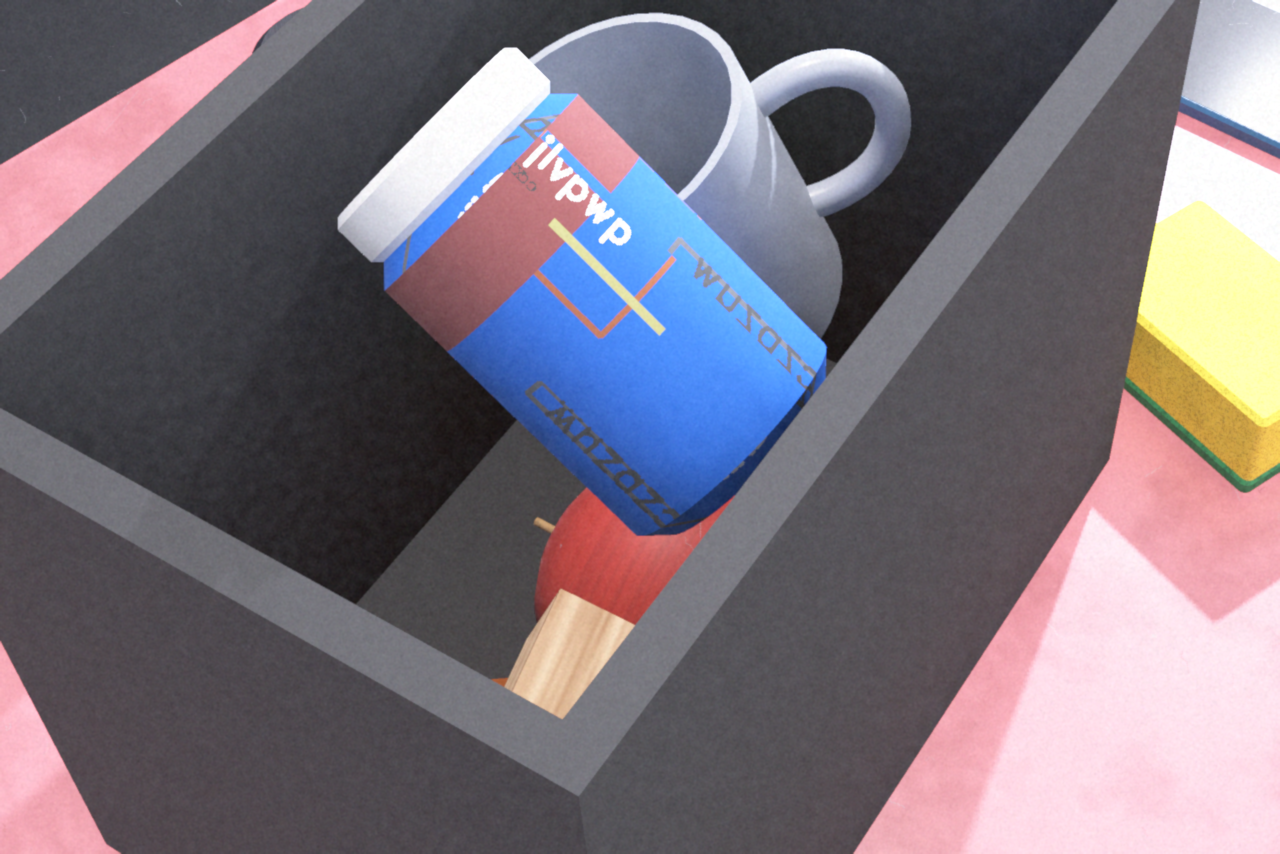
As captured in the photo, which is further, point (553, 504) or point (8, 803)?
point (553, 504)

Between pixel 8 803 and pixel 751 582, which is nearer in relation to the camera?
pixel 751 582

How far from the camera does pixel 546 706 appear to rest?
0.51 meters

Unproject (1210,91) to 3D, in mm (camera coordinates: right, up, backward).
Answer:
(227, 134, -838)

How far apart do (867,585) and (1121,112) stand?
0.469 feet

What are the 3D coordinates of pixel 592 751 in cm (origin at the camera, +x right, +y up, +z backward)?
(-0.9, -6.5, -42.0)

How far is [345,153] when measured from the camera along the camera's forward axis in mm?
593

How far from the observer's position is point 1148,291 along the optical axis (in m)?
0.73

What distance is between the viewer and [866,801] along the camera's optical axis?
0.63 meters

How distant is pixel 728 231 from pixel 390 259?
10.3cm

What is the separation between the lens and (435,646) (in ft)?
2.29

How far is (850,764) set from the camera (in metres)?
0.59

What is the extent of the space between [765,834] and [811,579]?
9.2 cm

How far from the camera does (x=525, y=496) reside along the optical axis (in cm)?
73.5

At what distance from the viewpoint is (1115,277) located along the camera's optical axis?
0.63 meters

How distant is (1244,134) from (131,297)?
0.47 m

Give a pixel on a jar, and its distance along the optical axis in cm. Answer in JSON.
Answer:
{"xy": [587, 298], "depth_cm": 48.3}
